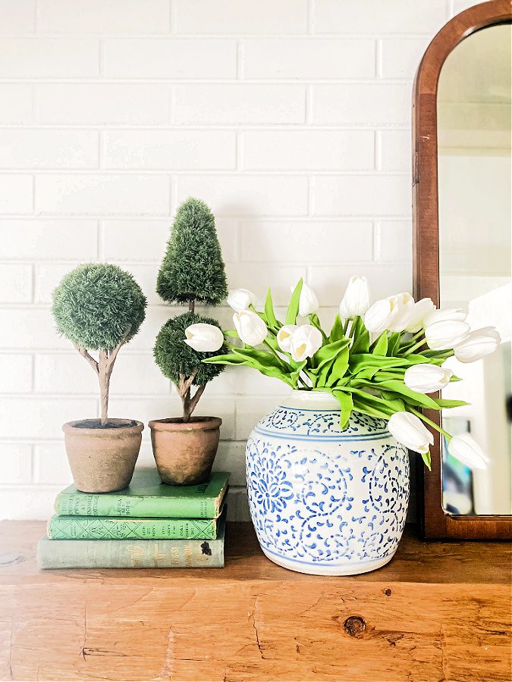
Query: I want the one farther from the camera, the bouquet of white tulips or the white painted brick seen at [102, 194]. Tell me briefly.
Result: The white painted brick, I'd say.
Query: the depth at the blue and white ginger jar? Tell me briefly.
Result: 81.8 cm from the camera.
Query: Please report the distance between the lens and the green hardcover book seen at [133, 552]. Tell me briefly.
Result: 86.1 cm from the camera.
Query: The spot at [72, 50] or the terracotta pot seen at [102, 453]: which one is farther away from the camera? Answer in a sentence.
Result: The spot at [72, 50] is the more distant one.
